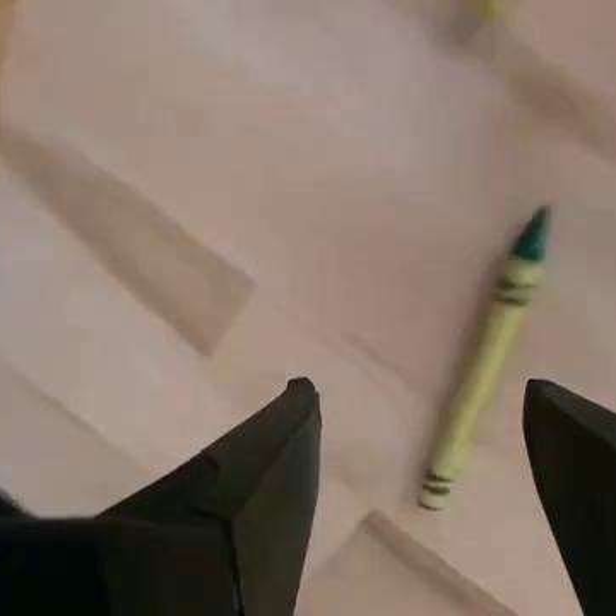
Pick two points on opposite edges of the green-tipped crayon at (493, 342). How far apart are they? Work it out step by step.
True size: about 10.0 cm
Opposite edges: (427, 506), (548, 207)
Apparent size = sqrt((548 - 427)^2 + (506 - 207)^2) = 323 px
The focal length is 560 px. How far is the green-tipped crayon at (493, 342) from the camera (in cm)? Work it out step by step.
Depth = focal length * true size / apparent size = 560 * 10.0 / 323 = 17.3 cm
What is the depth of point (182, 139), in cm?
16.2
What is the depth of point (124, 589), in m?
0.038
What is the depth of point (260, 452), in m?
0.073
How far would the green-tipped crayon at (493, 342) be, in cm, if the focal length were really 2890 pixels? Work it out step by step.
Depth = focal length * true size / apparent size = 2890 * 10.0 / 323 = 89.5 cm
